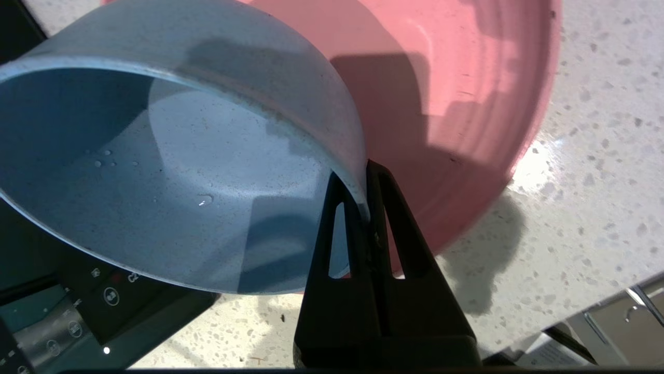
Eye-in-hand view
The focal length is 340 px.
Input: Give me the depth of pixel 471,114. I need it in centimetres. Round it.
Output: 16
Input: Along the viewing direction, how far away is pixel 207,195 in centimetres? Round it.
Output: 18
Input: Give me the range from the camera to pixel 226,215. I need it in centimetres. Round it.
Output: 18
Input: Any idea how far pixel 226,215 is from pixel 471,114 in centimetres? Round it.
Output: 13
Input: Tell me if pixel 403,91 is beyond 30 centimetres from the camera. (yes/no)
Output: no
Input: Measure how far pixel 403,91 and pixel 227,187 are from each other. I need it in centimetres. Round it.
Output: 10
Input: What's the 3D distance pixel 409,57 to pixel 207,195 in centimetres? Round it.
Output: 12
